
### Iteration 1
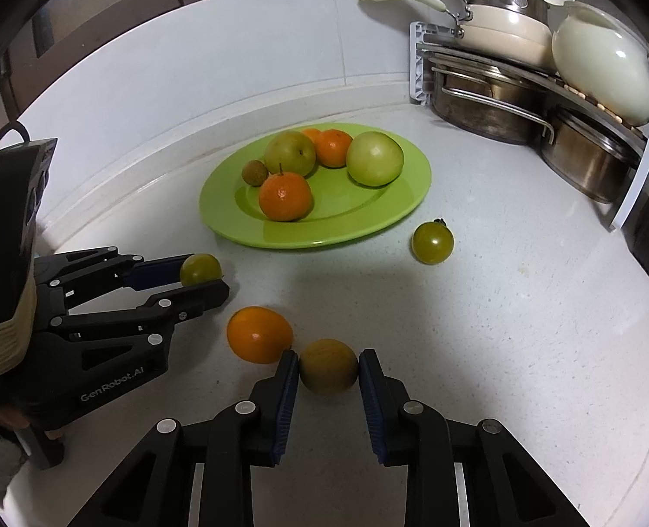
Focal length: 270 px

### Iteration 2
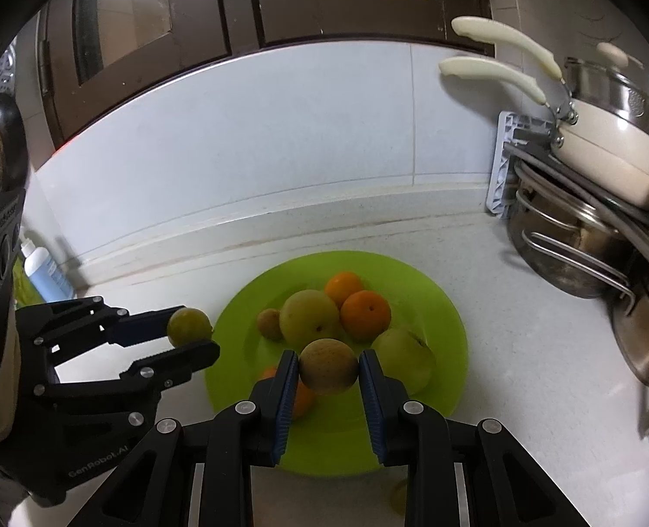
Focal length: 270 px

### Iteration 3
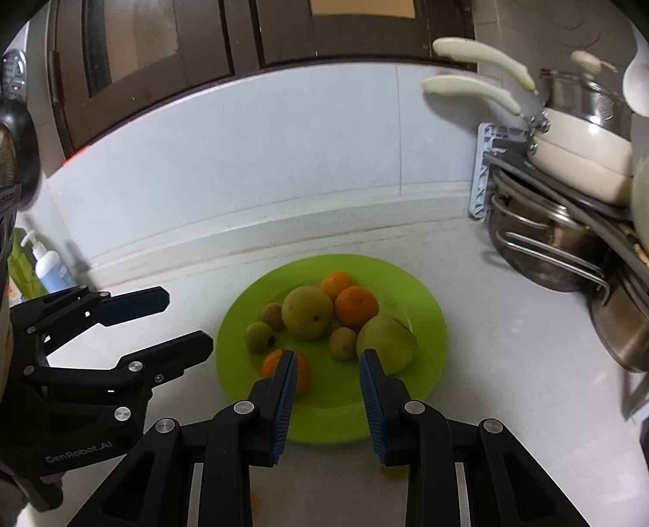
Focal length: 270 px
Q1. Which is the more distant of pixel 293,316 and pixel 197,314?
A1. Pixel 197,314 is the farther one.

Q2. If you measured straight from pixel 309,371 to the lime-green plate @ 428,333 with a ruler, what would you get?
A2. About 11.3 centimeters.

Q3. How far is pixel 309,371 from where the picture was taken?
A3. Somewhere near 20.0 centimeters.

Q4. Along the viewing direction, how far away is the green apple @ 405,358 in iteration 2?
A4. I'd estimate 15.6 centimeters.

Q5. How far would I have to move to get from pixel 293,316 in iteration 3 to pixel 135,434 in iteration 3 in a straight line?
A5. About 17.3 centimeters.

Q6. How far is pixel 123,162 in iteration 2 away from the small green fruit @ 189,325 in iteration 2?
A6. 29.6 centimeters

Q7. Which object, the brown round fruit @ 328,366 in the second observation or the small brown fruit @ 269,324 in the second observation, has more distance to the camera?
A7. the small brown fruit

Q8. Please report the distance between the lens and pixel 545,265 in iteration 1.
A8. Its depth is about 16.2 centimeters.

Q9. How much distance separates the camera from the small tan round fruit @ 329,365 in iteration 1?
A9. Estimated at 10.9 centimeters.

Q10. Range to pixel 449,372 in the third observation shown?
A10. Estimated at 20.7 centimeters.

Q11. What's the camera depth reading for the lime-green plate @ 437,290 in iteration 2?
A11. Close to 23.2 centimeters.

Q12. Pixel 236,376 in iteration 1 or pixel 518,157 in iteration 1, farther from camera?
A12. Pixel 518,157 in iteration 1, I'd say.

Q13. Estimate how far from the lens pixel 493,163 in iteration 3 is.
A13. 30.1 centimeters.

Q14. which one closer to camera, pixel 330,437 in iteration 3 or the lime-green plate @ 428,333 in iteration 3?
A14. Looks like pixel 330,437 in iteration 3.

